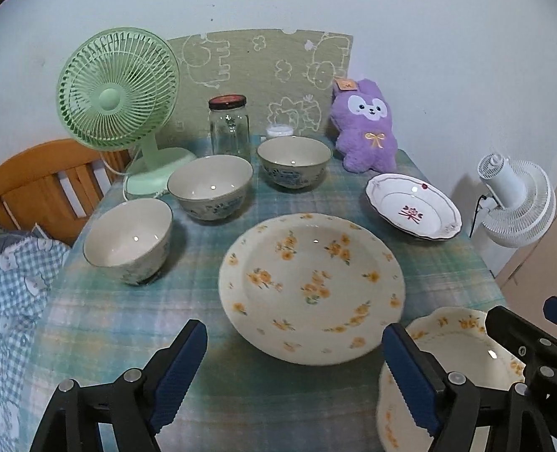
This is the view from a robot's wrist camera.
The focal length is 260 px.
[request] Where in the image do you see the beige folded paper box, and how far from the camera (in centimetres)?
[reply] Beige folded paper box not found
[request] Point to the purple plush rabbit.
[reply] (363, 127)
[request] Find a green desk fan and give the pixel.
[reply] (119, 95)
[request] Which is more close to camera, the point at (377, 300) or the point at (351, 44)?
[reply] The point at (377, 300)
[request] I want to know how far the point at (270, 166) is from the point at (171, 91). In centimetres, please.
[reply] Roughly 20.4 centimeters
